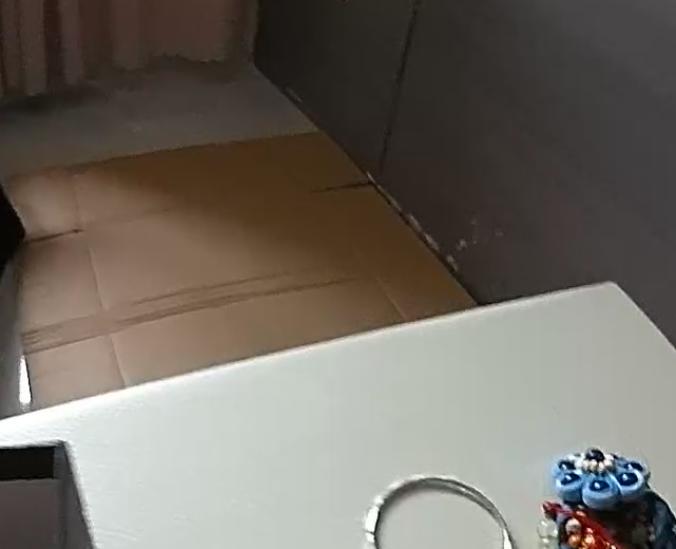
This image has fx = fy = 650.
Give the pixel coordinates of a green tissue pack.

no green tissue pack in view

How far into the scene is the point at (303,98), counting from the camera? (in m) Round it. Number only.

1.51

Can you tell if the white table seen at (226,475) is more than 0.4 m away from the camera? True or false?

false

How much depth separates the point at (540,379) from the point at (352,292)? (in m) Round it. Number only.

0.74

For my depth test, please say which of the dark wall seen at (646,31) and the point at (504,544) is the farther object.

dark wall seen at (646,31)

